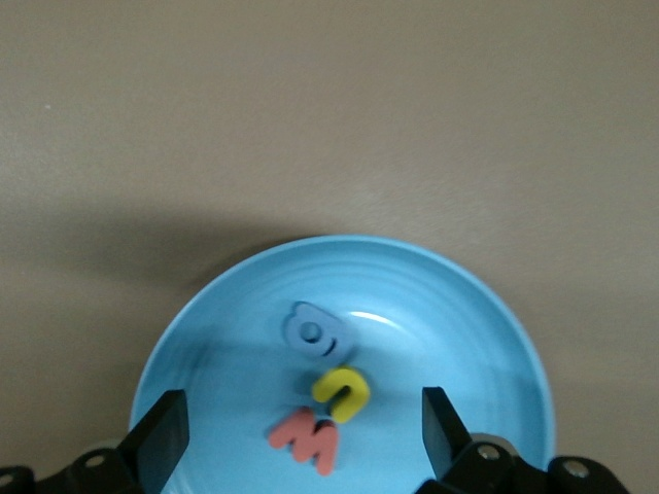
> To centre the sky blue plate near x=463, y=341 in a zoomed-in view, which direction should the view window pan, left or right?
right
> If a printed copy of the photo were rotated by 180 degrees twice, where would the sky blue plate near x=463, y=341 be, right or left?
right
